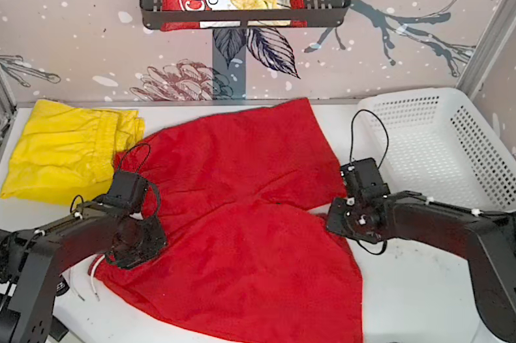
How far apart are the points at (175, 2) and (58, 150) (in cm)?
45.0
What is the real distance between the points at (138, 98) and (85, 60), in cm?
17.2
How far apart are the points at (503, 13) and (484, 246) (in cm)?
78.3
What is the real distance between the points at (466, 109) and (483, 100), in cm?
15.8
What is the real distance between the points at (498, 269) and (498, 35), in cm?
82.2
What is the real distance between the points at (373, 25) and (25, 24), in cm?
82.9
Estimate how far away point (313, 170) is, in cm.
109.1
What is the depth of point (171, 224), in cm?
98.9
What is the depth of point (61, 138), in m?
1.153
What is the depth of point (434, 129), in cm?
116.7
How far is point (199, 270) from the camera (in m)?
0.927
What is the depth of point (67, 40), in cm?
114.7
